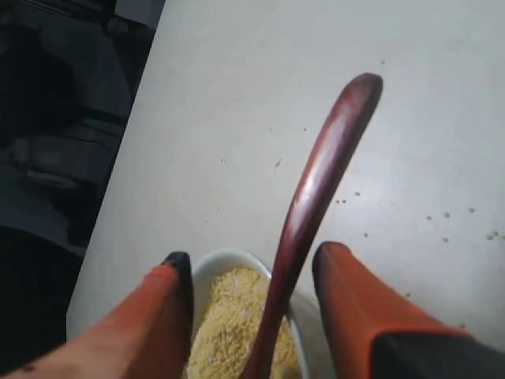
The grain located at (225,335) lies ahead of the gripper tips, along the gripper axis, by 38mm.
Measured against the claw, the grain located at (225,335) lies left.
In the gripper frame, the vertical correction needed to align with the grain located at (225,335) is 56mm down.
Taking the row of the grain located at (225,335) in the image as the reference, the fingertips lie above it.
